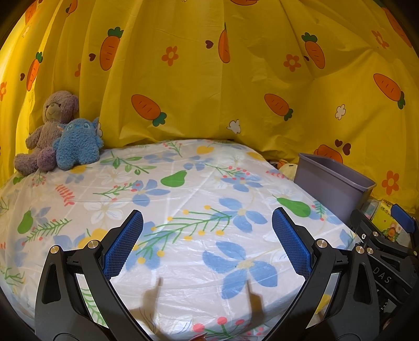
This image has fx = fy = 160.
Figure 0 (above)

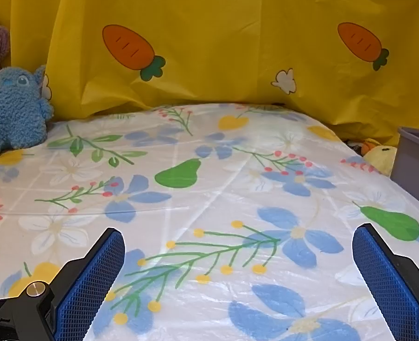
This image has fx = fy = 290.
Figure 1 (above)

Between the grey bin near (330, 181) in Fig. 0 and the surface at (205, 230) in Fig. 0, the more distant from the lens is the grey bin near (330, 181) in Fig. 0.
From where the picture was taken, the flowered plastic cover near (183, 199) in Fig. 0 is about 31.7 cm away.
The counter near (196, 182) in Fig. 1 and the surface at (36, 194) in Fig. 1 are 22.6 cm apart.
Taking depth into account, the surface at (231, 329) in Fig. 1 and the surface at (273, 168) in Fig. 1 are 26.7 cm apart.
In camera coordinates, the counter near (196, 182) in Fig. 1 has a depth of 38.2 cm.
